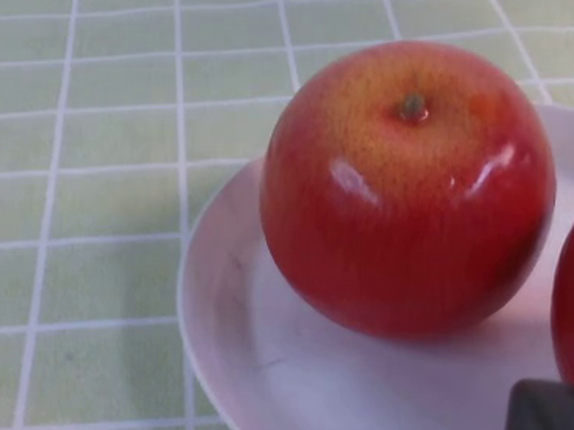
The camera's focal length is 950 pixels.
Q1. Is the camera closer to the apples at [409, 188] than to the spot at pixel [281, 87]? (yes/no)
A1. Yes

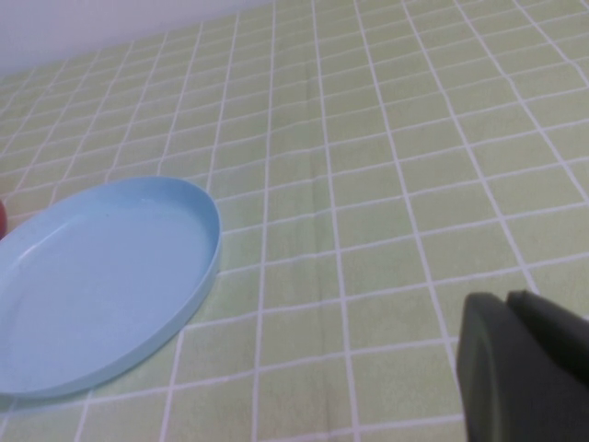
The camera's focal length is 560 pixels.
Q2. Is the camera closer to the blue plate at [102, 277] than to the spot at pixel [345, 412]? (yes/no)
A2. No

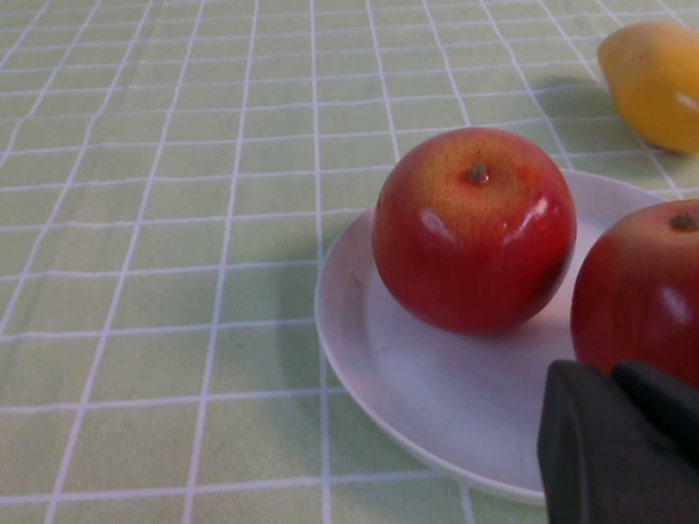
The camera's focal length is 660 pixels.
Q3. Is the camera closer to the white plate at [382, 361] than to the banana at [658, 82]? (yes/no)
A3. Yes

